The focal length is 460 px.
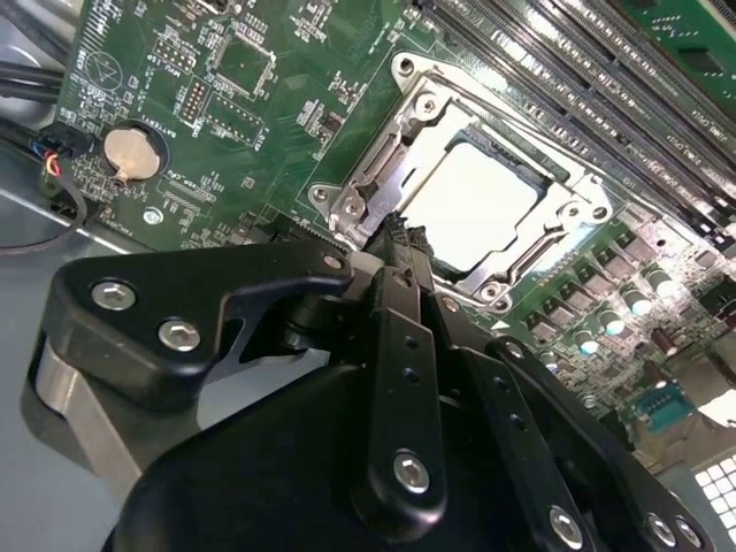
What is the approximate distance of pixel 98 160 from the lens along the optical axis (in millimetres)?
173

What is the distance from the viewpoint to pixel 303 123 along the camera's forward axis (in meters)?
0.162

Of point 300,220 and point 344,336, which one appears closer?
point 344,336

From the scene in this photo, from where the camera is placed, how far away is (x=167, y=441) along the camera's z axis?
0.066 metres

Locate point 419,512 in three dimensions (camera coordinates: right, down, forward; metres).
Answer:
(0.007, 0.031, 0.058)

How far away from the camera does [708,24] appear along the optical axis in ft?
0.377

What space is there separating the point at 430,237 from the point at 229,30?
9.9 centimetres

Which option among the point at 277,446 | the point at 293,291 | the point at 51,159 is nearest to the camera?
the point at 277,446

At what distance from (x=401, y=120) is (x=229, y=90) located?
6.0 cm

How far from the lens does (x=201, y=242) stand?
19.1cm

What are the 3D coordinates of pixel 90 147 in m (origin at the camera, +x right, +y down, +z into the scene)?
(-0.103, -0.047, 0.169)

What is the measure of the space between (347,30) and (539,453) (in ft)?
0.434

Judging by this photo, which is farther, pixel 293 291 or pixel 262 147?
pixel 262 147

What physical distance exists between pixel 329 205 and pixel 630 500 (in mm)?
134

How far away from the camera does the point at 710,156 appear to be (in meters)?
0.161

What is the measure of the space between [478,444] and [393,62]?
121 mm

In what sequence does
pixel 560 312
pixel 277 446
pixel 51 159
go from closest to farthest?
pixel 277 446, pixel 51 159, pixel 560 312

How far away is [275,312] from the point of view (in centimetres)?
10.6

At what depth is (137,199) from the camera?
0.181 meters

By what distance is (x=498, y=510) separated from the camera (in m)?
0.069

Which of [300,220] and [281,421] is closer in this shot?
[281,421]

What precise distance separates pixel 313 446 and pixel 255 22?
13.4 cm

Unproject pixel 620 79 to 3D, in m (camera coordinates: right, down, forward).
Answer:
(0.083, -0.064, 0.148)
